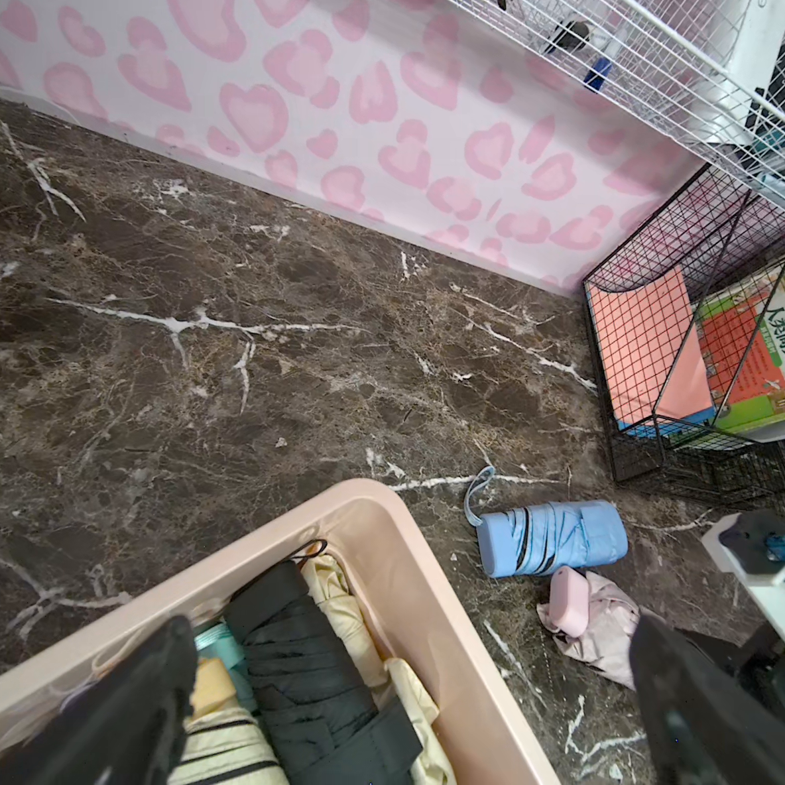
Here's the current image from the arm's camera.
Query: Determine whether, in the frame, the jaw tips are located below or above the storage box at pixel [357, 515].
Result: Below.
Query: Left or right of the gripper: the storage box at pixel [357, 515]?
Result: Left.
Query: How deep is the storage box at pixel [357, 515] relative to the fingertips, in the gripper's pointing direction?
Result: 15.0 centimetres.
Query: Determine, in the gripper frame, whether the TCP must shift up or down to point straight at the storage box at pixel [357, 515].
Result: Down.
